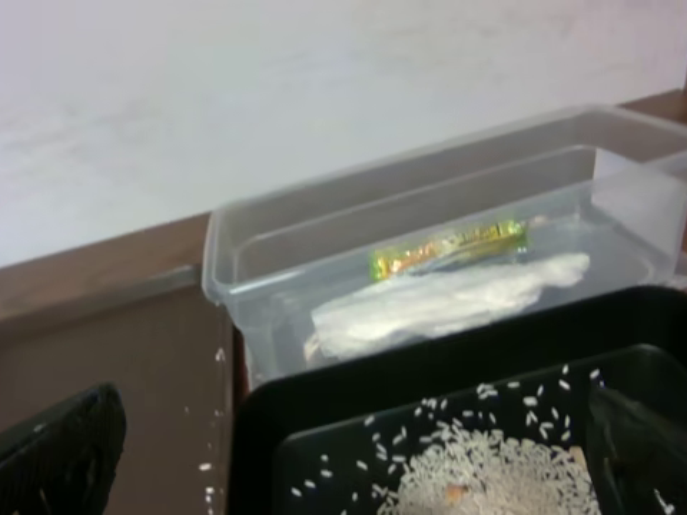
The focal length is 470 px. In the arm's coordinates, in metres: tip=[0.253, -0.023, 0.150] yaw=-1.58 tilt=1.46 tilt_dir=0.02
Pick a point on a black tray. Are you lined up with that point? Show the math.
Black tray: pixel (673, 356)
Going straight down, the gripper lands: below the image
Gap right in the image ≈ 0.161 m
Gap up in the image ≈ 0.142 m
Image right, in the arm's axes = (cos(yaw), sin(yaw)) = (cos(-1.58), sin(-1.58)) = (-0.009, -1.000)
Image up, in the arm's axes = (-sin(yaw), cos(yaw)) = (1.000, -0.009)
Move = gap right · image right + gap up · image up = 0.161 · (-0.009, -1.000) + 0.142 · (1.000, -0.009) = (0.141, -0.162) m
New position = tip + move = (0.253, -0.023) + (0.141, -0.162) = (0.394, -0.185) m
Length of the move = √(0.141² + (-0.162)²) = 0.215 m
Lined up (within 0.02 m)? 0.215 ≥ 0.02, so no
